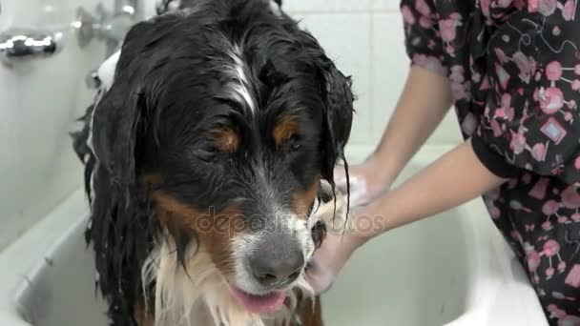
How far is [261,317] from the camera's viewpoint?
110cm

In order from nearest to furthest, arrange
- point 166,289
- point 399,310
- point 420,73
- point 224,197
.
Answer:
point 224,197, point 166,289, point 420,73, point 399,310

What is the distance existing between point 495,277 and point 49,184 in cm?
86

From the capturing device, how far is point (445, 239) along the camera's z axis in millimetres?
1402

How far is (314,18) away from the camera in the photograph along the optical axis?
1.74m

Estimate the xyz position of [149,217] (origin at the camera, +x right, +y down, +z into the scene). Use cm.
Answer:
(-20, 8, 96)

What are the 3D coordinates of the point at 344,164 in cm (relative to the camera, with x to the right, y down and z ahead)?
(8, 0, 101)

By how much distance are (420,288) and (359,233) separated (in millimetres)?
442

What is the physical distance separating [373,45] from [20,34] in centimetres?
96

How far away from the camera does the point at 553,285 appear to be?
3.22 feet

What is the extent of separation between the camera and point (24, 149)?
1.20 m

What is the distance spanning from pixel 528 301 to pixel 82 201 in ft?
2.90

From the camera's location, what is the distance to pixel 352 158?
1683 mm

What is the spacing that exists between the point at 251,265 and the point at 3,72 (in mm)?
549

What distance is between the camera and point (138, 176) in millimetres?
928

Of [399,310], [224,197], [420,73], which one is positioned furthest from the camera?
[399,310]

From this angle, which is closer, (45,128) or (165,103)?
(165,103)

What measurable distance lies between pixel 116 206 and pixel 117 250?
0.08 metres

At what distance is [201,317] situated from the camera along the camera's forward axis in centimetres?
112

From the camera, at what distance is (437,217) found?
1.44m

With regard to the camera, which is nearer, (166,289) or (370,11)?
(166,289)

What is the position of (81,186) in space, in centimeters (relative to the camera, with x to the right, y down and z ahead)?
(-46, 5, 146)

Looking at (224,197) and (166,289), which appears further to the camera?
(166,289)
